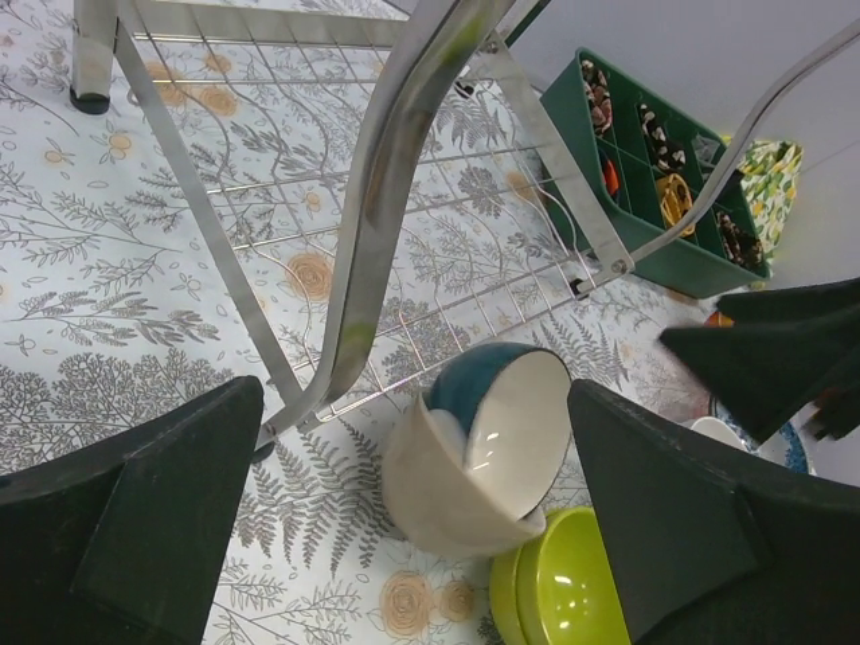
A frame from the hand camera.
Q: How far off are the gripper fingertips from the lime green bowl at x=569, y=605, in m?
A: approx. 0.314 metres
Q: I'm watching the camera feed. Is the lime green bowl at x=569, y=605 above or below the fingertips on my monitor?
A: below
